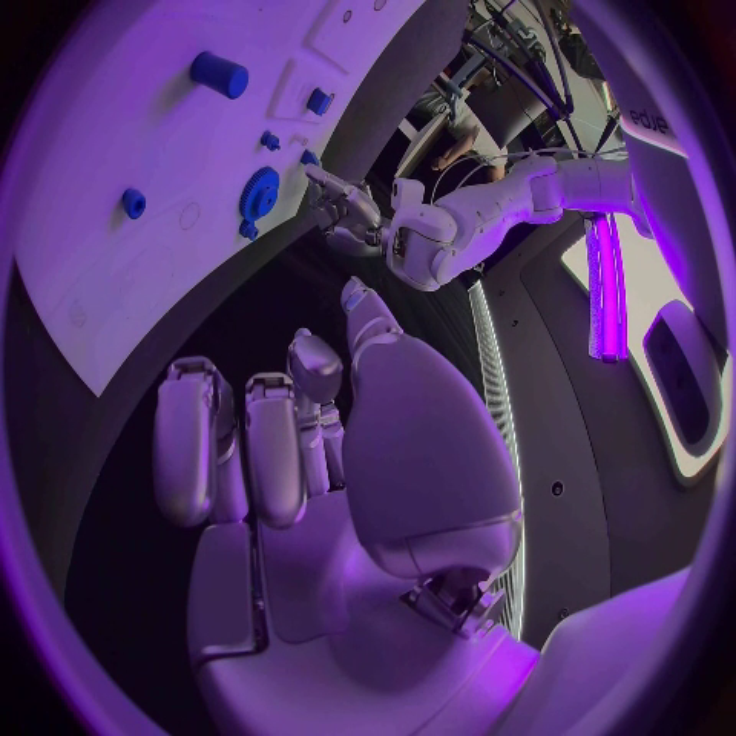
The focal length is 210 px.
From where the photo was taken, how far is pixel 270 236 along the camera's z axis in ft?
1.152

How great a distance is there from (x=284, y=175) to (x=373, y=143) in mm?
378

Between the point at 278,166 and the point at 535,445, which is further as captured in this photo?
the point at 535,445

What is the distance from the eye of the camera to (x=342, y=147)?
12.90 inches

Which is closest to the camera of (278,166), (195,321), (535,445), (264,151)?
(264,151)

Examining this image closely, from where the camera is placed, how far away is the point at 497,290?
7.232 ft

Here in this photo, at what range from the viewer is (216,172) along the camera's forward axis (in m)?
0.128

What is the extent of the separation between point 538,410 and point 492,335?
0.918 metres

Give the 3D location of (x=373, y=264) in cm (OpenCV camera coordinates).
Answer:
(6.7, -49.2, 116.7)

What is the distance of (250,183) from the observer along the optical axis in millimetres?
178

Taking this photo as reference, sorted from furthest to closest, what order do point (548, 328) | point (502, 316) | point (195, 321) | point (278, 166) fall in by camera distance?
point (502, 316) → point (548, 328) → point (195, 321) → point (278, 166)

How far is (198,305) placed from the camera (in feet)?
0.821

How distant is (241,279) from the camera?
0.344 m

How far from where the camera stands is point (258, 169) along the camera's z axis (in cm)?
17.8

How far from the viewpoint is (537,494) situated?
3.123 feet

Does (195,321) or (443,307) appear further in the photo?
(443,307)

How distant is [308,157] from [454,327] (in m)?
1.791

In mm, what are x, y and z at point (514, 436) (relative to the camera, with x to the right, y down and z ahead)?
(1139, 408, 1273)

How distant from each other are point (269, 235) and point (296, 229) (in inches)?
5.36

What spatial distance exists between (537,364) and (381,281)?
1429 millimetres

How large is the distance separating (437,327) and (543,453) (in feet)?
3.535

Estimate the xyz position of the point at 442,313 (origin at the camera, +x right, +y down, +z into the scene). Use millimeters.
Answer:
(688, -376, 1677)

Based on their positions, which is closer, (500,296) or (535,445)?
(535,445)
